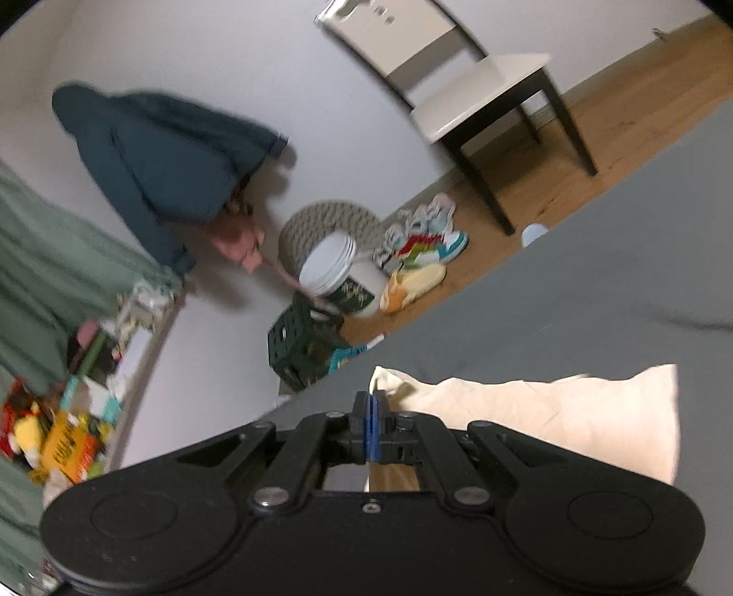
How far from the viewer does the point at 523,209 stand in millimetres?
993

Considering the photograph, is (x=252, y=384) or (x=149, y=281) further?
(x=252, y=384)

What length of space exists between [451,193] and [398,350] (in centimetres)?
115.5

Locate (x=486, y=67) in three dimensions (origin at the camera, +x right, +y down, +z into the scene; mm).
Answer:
(358, -783, 816)

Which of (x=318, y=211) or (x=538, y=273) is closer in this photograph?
(x=538, y=273)

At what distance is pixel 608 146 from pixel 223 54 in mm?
1395

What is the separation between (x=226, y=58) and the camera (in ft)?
3.005

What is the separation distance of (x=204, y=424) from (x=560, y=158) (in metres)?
1.508

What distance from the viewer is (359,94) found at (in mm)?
1074

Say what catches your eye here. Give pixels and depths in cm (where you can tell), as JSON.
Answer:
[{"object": "dark green crate", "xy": [302, 344], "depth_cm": 114.2}, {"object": "grey bed", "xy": [595, 298], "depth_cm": 21.4}, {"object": "woven basket", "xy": [330, 225]}, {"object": "chair", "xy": [481, 87], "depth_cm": 74.2}, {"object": "white tub", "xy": [344, 279], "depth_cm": 117.2}, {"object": "wooden floor", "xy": [618, 114], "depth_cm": 83.9}]

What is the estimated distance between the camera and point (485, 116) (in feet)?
2.440

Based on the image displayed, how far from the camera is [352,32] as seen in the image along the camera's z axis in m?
0.862

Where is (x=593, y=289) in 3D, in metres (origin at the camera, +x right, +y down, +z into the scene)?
(0.166, -0.022, 0.218)

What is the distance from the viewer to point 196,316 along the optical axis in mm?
1174

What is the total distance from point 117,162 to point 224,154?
0.389 meters

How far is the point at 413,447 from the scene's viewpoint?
0.290ft

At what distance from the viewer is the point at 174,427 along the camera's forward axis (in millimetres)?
907

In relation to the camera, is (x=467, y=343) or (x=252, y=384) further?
(x=252, y=384)
